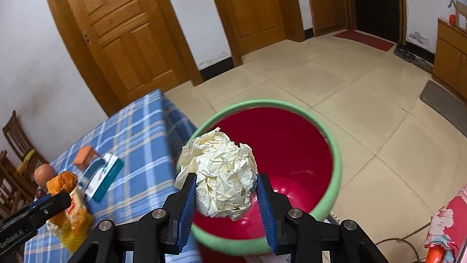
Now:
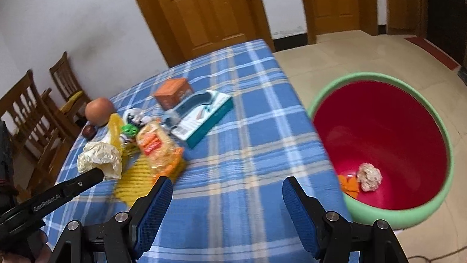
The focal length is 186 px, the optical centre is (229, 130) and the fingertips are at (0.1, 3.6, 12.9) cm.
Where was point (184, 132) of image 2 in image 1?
[91, 191]
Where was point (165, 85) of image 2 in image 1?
[79, 153]
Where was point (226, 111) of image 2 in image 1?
[118, 170]
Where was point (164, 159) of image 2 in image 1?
[77, 216]
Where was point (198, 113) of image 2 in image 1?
[99, 175]
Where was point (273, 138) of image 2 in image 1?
[143, 189]
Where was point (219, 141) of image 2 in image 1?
[113, 194]
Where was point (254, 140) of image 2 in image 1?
[132, 191]
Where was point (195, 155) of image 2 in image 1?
[101, 207]
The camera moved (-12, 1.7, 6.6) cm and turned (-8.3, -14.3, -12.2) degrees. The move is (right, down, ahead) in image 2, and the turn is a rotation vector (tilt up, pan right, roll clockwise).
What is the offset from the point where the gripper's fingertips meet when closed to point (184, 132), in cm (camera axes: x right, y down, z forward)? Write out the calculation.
Match in image 1: (91, 191)
Lens distortion: too large to triangulate
Depth ≈ 22.6 cm
Right of the camera = (x − centre x) × depth ÷ focal length = (184 − 229) × 22.6 ÷ 186 = -5.5 cm
Down from the camera = (y − centre y) × depth ÷ focal length = (132 − 130) × 22.6 ÷ 186 = 0.2 cm
Offset = (right, down, depth) − fingertips = (-5.5, 0.2, 22.6) − (0.1, 3.6, 12.9) = (-5.6, -3.4, 9.7) cm
Would closing now pinch that exact spot? no
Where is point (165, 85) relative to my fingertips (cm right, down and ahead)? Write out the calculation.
Match in image 1: (79, 153)
Lens distortion: too large to triangulate
Depth ≈ 28.4 cm
Right of the camera ≈ -10.4 cm
Down from the camera ≈ -7.3 cm
Offset = (right, down, depth) − fingertips = (-10.4, -7.3, 28.4) − (0.1, 3.6, 12.9) = (-10.5, -10.9, 15.5) cm
Would closing now pinch that exact spot? no
